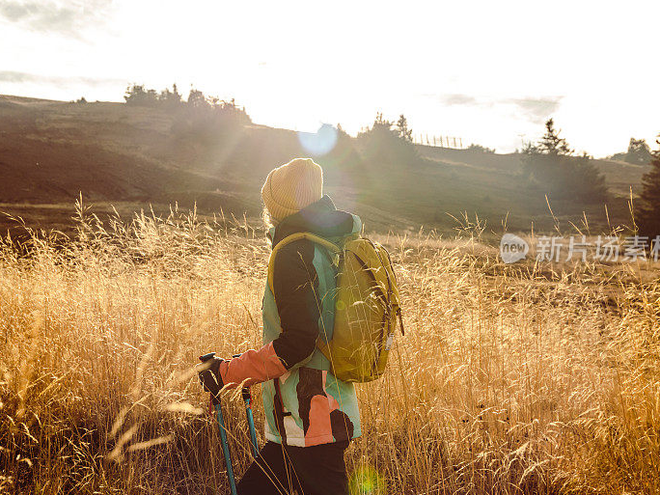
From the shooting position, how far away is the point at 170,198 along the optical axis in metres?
31.0

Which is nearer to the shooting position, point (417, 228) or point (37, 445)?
point (37, 445)

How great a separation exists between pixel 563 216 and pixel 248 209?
31653mm

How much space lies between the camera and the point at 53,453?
2.74m

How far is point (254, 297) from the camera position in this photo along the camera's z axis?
16.6 feet

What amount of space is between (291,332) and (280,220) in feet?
1.91

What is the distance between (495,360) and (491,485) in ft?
3.26

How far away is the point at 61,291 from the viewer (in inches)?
169

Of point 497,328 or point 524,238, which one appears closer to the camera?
point 497,328

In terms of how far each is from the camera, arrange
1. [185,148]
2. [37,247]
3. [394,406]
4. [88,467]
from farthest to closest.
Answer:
[185,148] → [37,247] → [394,406] → [88,467]

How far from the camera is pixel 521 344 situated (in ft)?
12.4

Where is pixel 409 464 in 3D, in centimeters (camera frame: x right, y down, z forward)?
(46, 127, 271)

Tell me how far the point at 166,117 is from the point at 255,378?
191 feet

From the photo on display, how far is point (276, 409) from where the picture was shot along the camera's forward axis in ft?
6.59

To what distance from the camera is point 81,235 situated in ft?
17.9

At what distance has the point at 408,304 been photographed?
426 centimetres

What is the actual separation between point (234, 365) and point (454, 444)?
62.3 inches

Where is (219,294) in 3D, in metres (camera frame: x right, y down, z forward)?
(-1.16, 0.50, 4.90)

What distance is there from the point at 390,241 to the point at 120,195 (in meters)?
20.0

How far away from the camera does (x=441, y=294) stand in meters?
3.69

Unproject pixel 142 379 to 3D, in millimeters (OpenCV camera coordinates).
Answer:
(-1383, 975, 3422)

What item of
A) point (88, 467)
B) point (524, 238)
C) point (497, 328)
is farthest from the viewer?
point (524, 238)
